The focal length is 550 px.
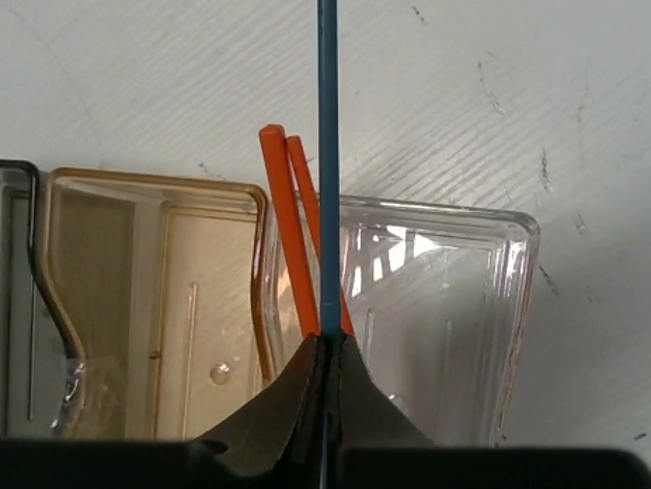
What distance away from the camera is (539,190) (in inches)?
8.29

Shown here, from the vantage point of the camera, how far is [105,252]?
228mm

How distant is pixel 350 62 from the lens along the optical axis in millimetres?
231

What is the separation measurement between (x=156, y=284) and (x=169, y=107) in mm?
79

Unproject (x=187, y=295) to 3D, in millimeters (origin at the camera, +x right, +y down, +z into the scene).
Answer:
(-62, 23, 249)

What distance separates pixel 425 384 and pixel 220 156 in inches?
5.15

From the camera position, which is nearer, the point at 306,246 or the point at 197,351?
the point at 306,246

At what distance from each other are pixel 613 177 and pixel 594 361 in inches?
2.78

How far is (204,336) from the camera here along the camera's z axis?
0.809 ft

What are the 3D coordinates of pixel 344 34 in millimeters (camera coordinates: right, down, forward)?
(8, -86, 232)

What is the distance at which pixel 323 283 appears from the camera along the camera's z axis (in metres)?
0.143

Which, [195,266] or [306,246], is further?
[195,266]

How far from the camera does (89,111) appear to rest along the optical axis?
0.263 meters

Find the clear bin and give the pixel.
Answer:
[524, 294]

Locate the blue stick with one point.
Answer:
(326, 111)

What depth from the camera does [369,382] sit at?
106 millimetres

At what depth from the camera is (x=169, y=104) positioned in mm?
252

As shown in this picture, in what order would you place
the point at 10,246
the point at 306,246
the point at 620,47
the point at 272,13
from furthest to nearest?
the point at 10,246, the point at 272,13, the point at 620,47, the point at 306,246

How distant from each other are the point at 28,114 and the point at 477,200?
0.212 meters
